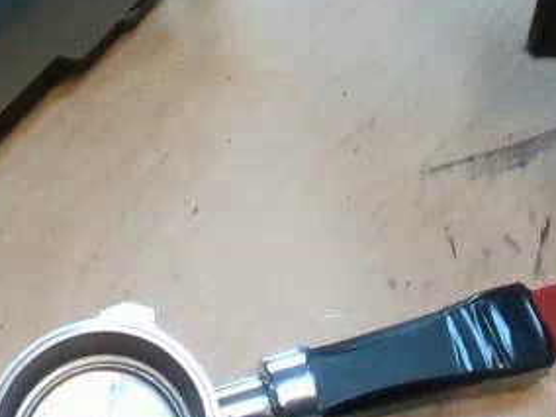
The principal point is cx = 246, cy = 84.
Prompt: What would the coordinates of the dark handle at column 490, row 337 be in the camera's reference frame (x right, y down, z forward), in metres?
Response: (0.069, 0.072, 0.336)

